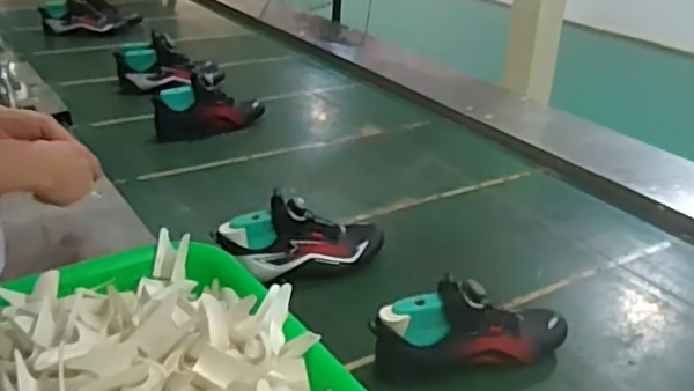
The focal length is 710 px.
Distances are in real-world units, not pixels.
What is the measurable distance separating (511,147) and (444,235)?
0.42 metres

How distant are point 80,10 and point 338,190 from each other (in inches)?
50.88

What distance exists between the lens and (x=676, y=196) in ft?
4.01

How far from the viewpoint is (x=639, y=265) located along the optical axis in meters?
1.09

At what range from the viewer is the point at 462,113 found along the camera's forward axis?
5.421 ft

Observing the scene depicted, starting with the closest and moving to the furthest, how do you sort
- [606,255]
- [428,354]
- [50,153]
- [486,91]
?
[428,354]
[50,153]
[606,255]
[486,91]

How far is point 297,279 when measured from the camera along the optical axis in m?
0.99

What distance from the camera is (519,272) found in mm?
1051

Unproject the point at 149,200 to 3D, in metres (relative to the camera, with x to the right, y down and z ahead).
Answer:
(-0.327, 0.009, 1.173)

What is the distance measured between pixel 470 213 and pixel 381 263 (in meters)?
0.24

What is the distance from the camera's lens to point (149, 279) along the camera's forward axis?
2.521ft

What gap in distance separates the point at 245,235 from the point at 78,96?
1011mm

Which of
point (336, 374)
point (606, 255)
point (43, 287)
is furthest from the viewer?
point (606, 255)

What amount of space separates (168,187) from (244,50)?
117.8cm

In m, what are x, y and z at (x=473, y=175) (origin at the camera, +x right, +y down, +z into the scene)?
(0.241, -0.038, 1.347)

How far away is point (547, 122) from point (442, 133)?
361mm

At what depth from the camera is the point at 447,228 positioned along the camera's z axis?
116.2 centimetres

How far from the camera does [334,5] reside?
282.5cm

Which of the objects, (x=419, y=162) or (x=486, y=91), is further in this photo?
(x=486, y=91)

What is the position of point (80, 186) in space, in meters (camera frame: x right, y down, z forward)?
(-0.366, -0.012, 0.973)

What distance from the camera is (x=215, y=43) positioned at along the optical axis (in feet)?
7.92

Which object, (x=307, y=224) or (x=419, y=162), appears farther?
(x=419, y=162)
